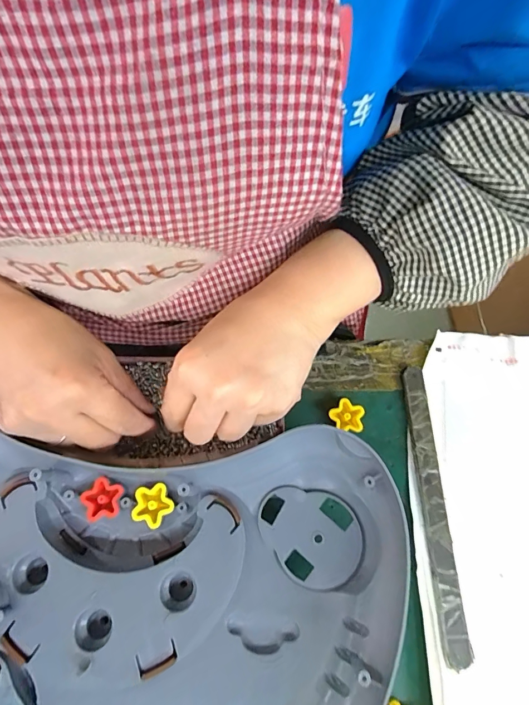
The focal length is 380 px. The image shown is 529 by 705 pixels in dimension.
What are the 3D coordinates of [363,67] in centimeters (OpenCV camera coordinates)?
(3.7, -10.6, 14.0)

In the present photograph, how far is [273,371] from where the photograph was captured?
209mm

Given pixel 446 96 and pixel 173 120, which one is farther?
pixel 446 96

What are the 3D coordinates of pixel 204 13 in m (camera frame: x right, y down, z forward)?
(-0.018, -0.101, 0.112)

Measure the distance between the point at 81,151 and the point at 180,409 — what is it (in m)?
0.138

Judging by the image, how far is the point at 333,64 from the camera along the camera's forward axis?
12.5 cm

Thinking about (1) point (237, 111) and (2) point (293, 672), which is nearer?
(1) point (237, 111)

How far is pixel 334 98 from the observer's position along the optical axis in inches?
5.26

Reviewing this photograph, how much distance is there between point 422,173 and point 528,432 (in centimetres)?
24.6

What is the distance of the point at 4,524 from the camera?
0.768 ft

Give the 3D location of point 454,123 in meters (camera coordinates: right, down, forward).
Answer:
(0.097, -0.117, 0.191)

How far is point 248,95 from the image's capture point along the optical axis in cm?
12.7

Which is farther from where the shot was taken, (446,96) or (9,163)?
(446,96)

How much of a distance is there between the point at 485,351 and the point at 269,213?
0.240 metres

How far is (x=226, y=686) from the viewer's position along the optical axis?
20.7cm

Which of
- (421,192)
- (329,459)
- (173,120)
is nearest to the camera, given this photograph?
(173,120)

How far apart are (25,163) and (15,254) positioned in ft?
0.181

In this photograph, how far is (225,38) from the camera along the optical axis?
0.116m

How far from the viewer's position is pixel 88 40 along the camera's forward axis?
0.116 meters

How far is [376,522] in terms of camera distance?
22.4 cm

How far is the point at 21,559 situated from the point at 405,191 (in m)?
0.310

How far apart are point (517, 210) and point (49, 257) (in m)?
0.243

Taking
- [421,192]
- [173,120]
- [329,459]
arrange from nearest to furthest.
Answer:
1. [173,120]
2. [421,192]
3. [329,459]
